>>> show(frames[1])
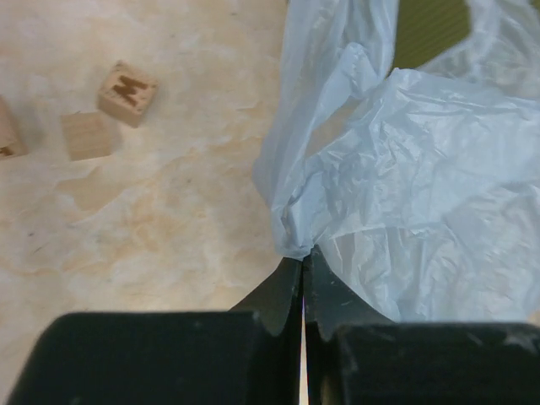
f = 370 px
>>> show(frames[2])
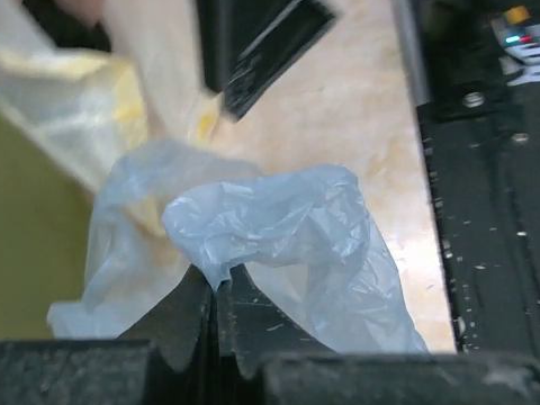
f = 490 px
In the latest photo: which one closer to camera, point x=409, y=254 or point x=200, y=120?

point x=409, y=254

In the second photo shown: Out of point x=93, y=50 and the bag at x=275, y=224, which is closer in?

the bag at x=275, y=224

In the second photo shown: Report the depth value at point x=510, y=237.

418 millimetres

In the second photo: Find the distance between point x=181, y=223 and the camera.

120 millimetres

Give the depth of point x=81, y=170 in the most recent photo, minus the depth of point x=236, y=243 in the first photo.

86 millimetres

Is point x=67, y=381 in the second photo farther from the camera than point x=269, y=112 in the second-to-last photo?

no

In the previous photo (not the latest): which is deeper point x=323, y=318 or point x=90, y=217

point x=90, y=217

